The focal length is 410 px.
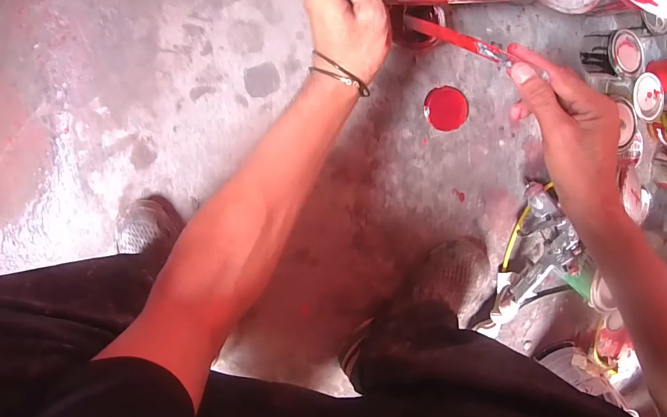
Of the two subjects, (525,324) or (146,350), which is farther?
(525,324)

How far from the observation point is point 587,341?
64.3cm

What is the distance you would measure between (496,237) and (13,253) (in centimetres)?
80.6

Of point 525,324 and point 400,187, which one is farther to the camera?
point 525,324

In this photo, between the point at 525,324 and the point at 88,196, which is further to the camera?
the point at 525,324

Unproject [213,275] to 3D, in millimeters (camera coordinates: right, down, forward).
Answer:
(-91, 50, 294)

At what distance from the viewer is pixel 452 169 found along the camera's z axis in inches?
20.97

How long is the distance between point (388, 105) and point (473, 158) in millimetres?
138

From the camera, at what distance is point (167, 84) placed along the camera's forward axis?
1.608 feet

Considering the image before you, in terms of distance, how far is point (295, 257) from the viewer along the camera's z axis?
56.7 centimetres

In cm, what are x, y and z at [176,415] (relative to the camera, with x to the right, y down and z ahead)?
(-9.8, 12.9, 21.5)

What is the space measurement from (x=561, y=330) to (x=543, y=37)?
503mm

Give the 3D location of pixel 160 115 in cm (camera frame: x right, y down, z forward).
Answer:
(-23.2, -12.7, 49.9)

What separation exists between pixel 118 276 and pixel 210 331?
19.3 cm

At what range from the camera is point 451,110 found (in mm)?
504

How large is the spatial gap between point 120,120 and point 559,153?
0.53 meters

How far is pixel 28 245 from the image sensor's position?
0.55m

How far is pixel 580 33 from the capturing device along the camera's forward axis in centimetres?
48.8

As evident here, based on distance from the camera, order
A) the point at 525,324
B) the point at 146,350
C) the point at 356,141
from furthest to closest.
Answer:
the point at 525,324 > the point at 356,141 > the point at 146,350

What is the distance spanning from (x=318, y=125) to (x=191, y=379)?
0.22m

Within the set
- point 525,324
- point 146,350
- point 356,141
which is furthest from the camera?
point 525,324

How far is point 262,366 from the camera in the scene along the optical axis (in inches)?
24.17

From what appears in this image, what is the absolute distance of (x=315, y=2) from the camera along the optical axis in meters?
0.30
